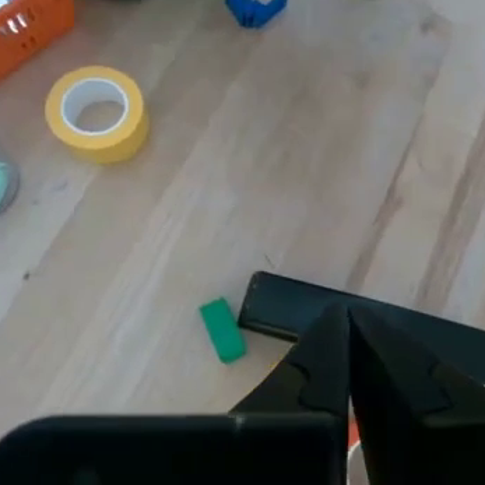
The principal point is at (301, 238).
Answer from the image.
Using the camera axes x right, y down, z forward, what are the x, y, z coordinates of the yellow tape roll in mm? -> [-140, -104, 305]
